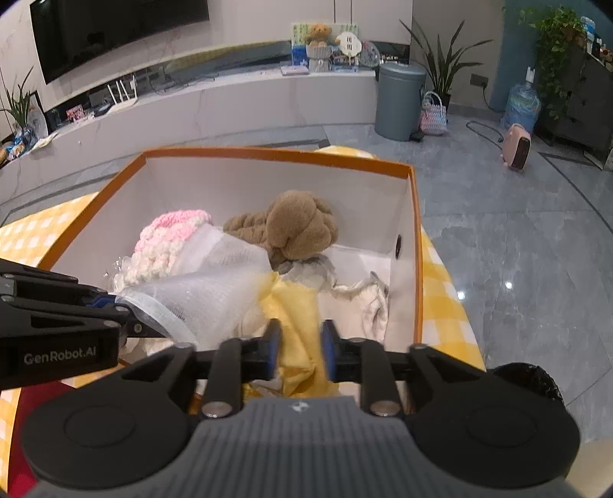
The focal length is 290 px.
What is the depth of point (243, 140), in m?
1.450
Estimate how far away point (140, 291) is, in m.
0.142
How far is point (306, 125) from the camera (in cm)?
151.8
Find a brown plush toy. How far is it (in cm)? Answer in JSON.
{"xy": [297, 227], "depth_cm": 21.1}
